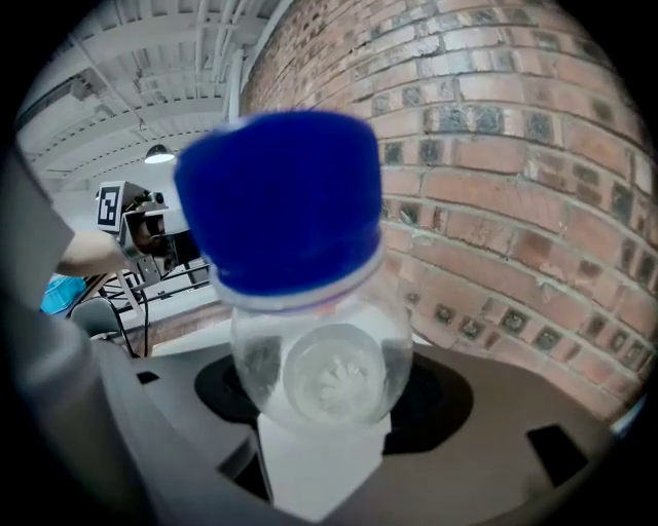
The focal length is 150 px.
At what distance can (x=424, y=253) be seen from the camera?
286 millimetres

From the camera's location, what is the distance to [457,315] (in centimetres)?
25.0

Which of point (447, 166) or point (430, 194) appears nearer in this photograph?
point (447, 166)

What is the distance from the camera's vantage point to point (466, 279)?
22.7cm

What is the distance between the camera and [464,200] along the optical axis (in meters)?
0.201

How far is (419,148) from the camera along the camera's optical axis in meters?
0.231

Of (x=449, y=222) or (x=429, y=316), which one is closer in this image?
(x=449, y=222)

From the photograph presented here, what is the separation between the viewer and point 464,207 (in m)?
0.205

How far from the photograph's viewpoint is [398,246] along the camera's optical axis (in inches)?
13.02

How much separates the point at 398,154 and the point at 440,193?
0.119 metres

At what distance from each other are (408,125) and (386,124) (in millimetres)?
55

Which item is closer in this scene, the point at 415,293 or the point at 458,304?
the point at 458,304

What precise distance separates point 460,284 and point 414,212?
0.539 feet

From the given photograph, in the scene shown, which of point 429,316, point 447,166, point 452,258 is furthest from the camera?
point 429,316

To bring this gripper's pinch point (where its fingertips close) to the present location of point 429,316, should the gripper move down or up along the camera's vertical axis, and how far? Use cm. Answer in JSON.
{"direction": "down", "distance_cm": 8.0}

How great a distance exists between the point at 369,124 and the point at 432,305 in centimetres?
43.5

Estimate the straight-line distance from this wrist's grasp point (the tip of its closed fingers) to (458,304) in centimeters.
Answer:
29.6

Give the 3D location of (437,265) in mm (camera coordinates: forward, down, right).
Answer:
(268, 15, 211)

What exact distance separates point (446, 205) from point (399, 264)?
0.531 feet

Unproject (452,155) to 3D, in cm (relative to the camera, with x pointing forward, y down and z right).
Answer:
(19.1, -17.2, 20.6)

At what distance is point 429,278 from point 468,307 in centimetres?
9.7

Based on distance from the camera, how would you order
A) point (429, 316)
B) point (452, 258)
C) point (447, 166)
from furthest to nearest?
point (429, 316) → point (452, 258) → point (447, 166)

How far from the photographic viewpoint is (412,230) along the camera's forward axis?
294 mm

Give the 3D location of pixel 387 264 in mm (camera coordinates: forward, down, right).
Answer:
(370, 16, 141)

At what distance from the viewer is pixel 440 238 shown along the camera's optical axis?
0.829ft

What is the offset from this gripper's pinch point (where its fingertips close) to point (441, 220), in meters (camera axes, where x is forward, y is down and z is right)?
(0.136, -0.122, 0.210)
